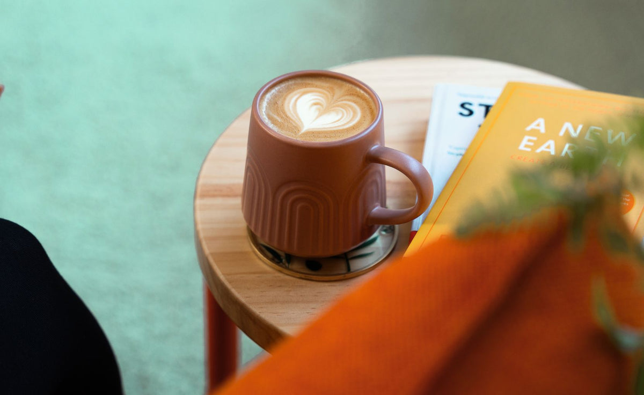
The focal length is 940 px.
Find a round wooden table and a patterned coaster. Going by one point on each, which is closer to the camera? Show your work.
Round wooden table: pixel (222, 190), depth ≈ 66.7 cm
Patterned coaster: pixel (331, 263), depth ≈ 60.4 cm
Depths: 60.4 < 66.7
Answer: patterned coaster
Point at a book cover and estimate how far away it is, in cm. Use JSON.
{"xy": [452, 131], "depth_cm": 68.6}
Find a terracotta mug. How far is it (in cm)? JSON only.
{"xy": [322, 173], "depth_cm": 55.0}
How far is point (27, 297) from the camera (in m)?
0.619
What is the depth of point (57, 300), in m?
0.636
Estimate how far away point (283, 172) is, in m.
0.554
